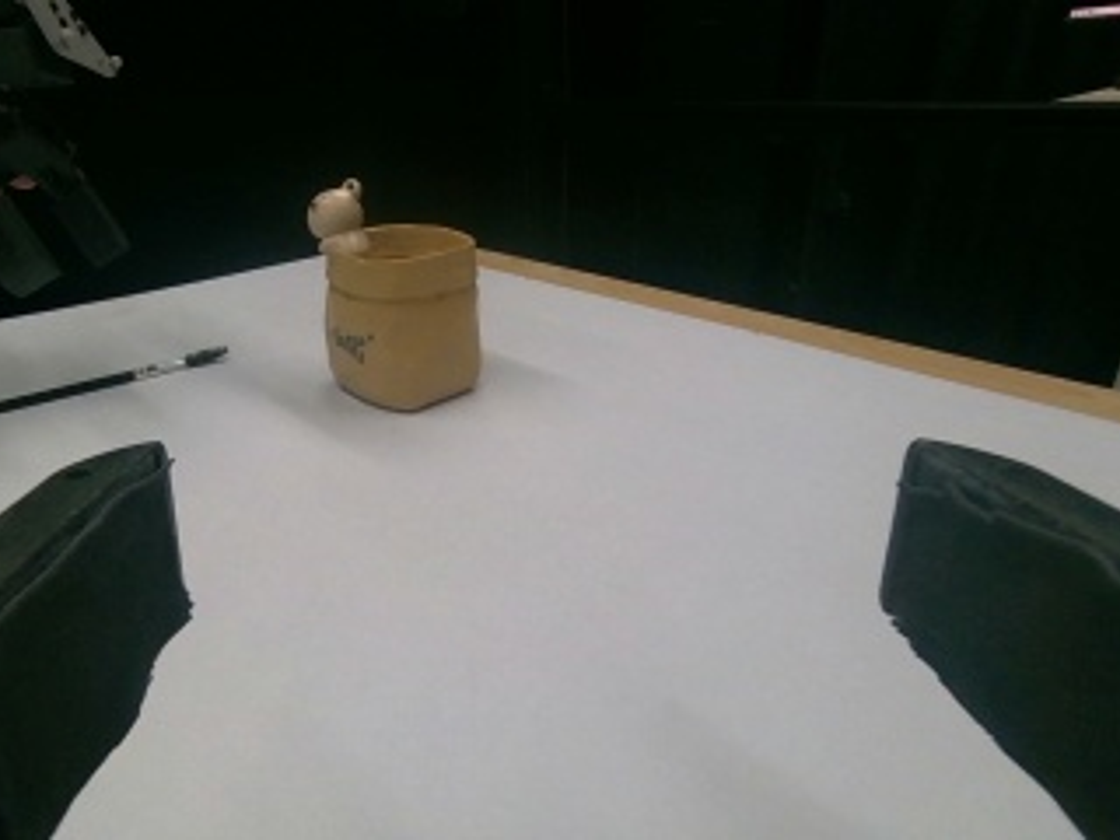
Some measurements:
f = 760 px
[INFO] the cup depth value: 350 mm
[INFO] the cup grasp width: 75 mm
[INFO] the cup located at (404,288) distance from the pen located at (201,358): 170 mm
[INFO] the pen located at (201,358) depth (from camera): 457 mm
